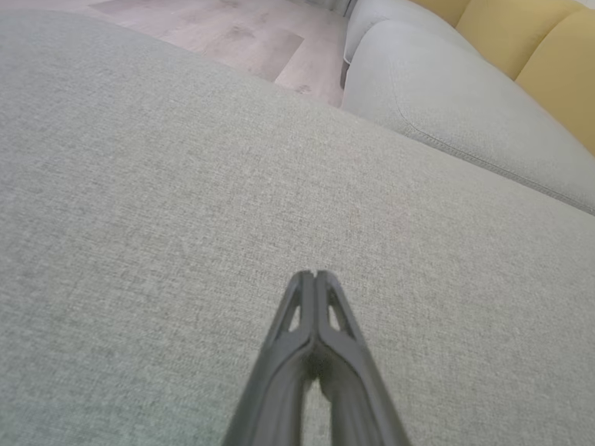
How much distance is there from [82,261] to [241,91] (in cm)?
22.5

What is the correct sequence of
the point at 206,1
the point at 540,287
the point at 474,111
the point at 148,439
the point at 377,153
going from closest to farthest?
the point at 148,439
the point at 540,287
the point at 377,153
the point at 474,111
the point at 206,1

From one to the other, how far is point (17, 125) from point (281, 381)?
20.7 centimetres

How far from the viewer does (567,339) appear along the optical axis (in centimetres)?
20.3

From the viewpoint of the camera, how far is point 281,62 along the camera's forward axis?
1.705 metres

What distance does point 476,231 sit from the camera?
0.860 ft

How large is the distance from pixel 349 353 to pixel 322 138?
0.245 m

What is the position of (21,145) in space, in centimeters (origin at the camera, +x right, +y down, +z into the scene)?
(-13.4, -3.7, 18.7)

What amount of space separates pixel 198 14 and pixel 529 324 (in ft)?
6.611

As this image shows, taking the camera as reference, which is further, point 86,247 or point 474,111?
point 474,111

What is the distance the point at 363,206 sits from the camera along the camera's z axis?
0.240m

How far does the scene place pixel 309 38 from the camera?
223.4cm

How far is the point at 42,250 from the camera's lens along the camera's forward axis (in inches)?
5.76

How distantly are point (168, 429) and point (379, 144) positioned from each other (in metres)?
0.286

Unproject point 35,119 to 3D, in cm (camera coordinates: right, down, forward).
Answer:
(-14.0, -5.5, 20.6)

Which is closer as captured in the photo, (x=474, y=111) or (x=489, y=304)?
(x=489, y=304)

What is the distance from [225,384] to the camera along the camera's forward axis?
0.426ft

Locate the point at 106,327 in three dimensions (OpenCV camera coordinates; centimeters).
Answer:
(-6.7, 3.7, 13.2)

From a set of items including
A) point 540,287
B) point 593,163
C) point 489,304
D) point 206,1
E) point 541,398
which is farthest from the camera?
point 206,1

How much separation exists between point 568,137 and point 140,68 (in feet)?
2.869

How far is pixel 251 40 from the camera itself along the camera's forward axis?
181.5cm

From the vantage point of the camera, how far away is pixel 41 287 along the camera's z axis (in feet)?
0.444

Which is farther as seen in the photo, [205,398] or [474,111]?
[474,111]
